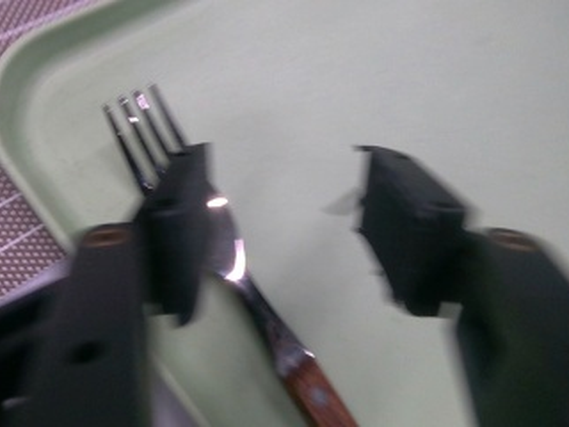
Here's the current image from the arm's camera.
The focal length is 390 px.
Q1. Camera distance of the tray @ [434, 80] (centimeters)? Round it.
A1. 19

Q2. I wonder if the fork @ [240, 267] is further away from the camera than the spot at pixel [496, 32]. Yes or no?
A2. No.

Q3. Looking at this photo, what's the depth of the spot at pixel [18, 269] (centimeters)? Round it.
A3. 12

